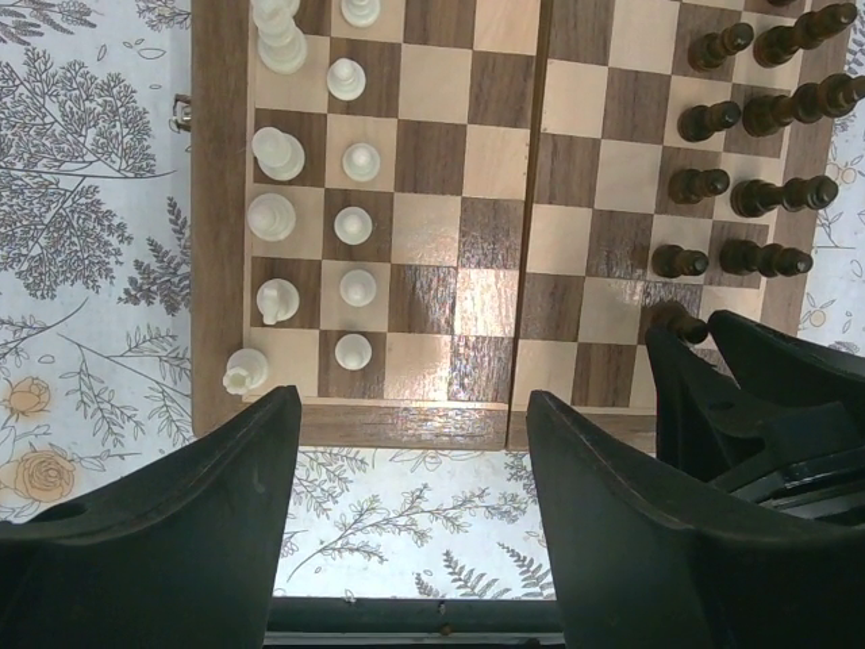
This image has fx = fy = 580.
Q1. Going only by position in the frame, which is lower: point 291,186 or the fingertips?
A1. the fingertips

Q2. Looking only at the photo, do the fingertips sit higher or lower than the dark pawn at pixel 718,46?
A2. lower

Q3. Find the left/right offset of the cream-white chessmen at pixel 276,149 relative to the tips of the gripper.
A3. left by 5.7 cm

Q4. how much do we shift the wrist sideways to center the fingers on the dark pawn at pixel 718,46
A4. right by 12.5 cm

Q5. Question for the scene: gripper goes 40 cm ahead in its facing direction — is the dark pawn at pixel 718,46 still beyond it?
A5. no

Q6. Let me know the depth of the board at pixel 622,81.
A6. 25.4 cm

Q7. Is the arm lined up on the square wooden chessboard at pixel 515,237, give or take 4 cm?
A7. no

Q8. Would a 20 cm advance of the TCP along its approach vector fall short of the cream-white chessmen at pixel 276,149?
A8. no

